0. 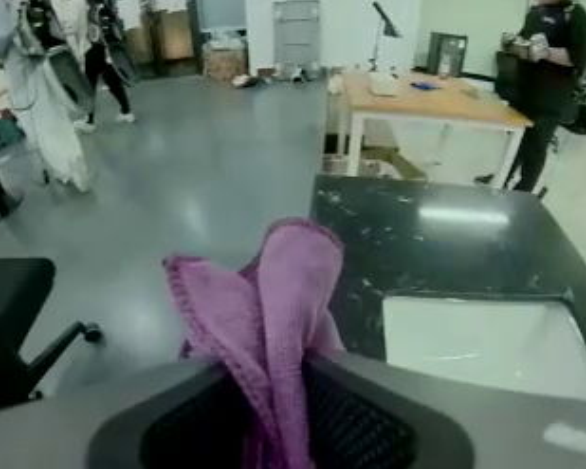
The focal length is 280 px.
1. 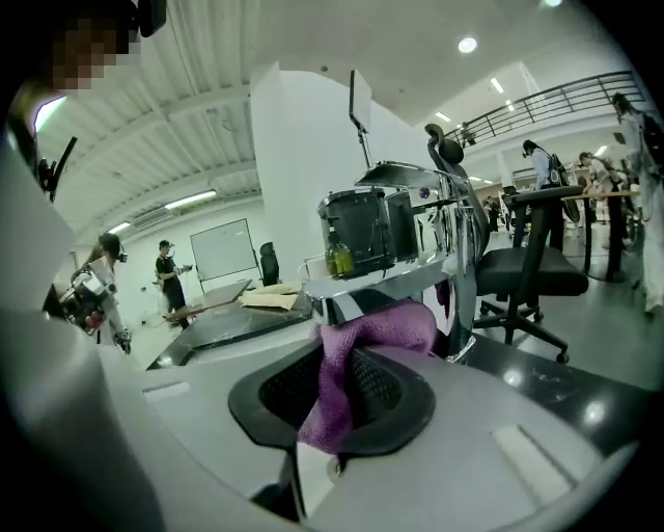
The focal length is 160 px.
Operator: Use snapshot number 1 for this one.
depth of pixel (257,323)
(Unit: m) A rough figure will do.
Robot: Estimated at 0.3 metres.
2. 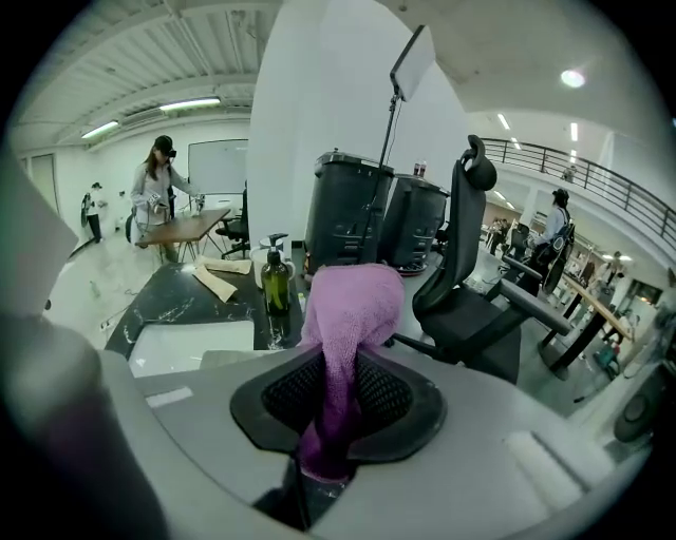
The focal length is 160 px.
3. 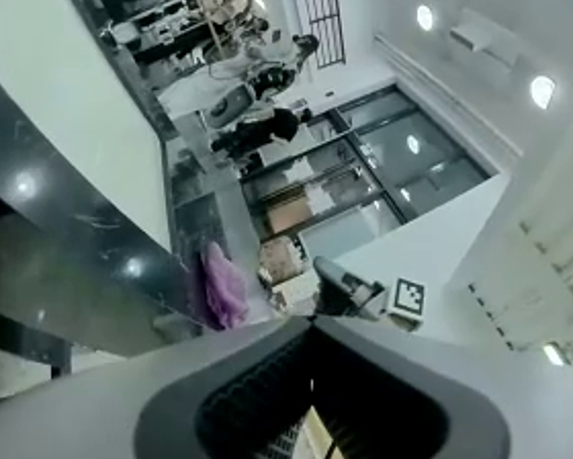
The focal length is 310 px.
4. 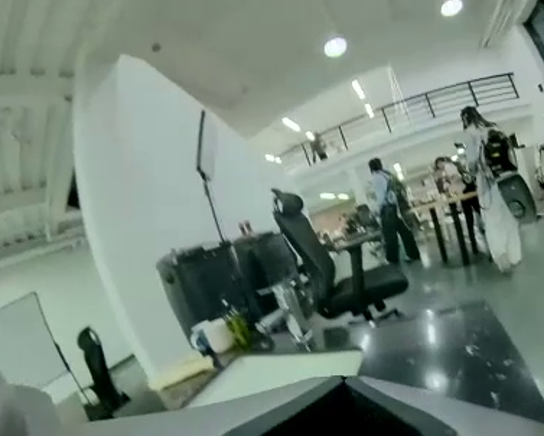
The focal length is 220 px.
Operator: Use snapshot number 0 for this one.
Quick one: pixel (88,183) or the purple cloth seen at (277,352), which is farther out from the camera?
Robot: Looks like pixel (88,183).
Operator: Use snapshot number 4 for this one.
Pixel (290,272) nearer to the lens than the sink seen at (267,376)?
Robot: no
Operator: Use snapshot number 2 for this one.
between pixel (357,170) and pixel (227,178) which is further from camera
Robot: It's pixel (227,178).
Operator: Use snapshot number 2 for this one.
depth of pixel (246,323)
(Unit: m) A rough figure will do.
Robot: 0.3 metres or so.
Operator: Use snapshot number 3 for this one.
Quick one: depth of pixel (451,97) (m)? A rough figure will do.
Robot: Approximately 5.1 metres.
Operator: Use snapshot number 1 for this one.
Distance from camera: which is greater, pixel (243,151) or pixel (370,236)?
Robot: That's pixel (243,151).
